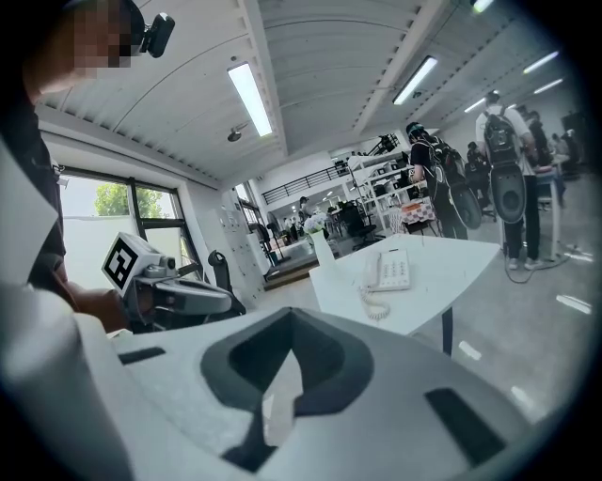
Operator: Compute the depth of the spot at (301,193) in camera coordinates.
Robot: about 4.29 m
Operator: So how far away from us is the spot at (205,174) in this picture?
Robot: about 2.71 m
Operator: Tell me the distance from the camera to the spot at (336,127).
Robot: about 2.72 m
